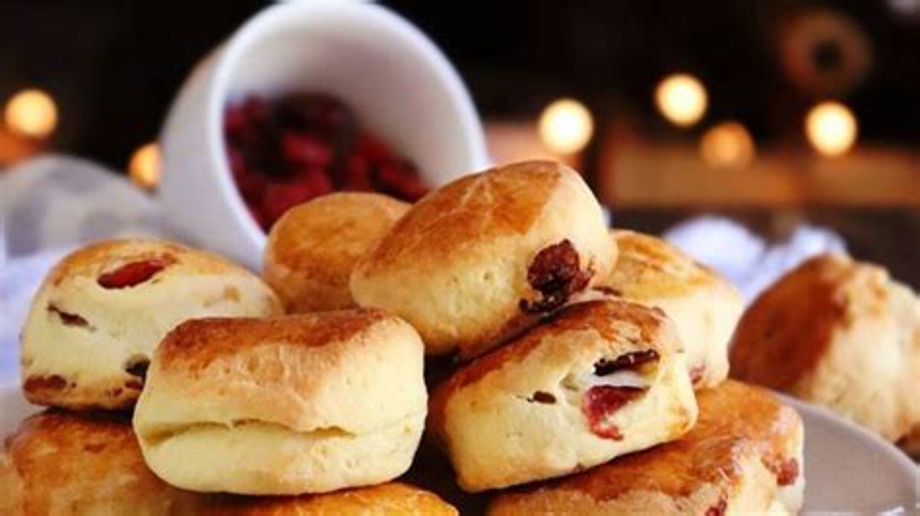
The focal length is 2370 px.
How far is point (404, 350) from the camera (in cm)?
48.3
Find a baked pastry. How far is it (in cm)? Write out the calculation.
Pixel: (282, 404)
Edges: (134, 419), (422, 388)
Span in the image = √((422 - 134)² + (419 - 388)²) = 290 px
Real span ≈ 5.8 cm
Depth = focal length · real span / span in the image = 2370 · 5.8 / 290 = 47.4 cm
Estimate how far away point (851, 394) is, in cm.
58.4
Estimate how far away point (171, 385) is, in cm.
47.9
